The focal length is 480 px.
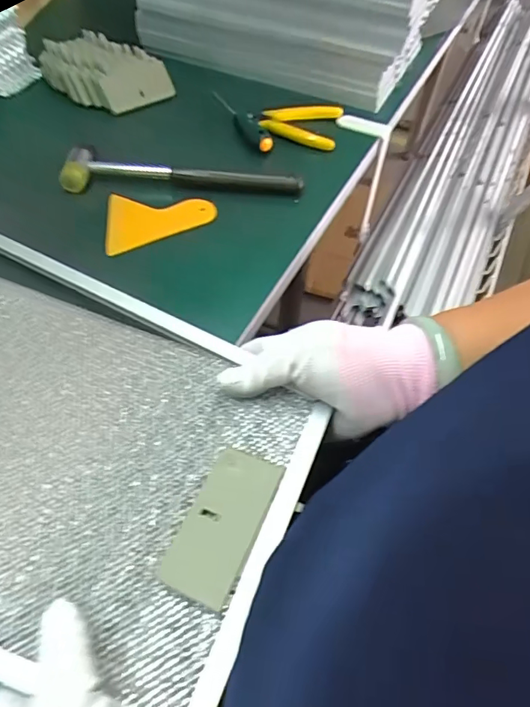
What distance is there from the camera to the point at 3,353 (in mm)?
349

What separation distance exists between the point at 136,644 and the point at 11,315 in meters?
0.25

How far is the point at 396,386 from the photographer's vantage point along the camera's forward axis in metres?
0.29

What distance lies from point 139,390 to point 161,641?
153mm

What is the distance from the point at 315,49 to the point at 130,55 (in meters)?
0.22

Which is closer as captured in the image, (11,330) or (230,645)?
(230,645)

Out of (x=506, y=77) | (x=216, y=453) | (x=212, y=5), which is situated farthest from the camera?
(x=506, y=77)

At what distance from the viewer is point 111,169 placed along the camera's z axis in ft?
1.56

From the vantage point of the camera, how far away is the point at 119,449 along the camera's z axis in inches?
11.85

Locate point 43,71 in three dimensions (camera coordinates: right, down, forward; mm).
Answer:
(-272, -346, 592)

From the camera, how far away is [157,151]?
0.55 metres

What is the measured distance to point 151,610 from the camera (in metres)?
0.25

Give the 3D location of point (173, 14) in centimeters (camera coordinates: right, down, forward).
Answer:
(-12.2, -45.2, 65.2)

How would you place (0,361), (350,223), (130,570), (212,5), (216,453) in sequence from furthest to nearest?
(350,223), (212,5), (0,361), (216,453), (130,570)

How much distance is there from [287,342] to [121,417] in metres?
0.12

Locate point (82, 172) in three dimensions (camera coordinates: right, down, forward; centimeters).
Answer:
(-17.7, -17.6, 46.5)

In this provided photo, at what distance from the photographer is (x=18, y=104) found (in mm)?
591

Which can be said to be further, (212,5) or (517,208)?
(517,208)

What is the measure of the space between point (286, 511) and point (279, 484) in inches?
0.66

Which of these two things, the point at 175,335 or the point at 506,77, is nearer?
the point at 175,335

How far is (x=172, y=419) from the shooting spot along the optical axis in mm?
313

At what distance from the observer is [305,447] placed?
295 mm

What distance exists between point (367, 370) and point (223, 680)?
17.8cm
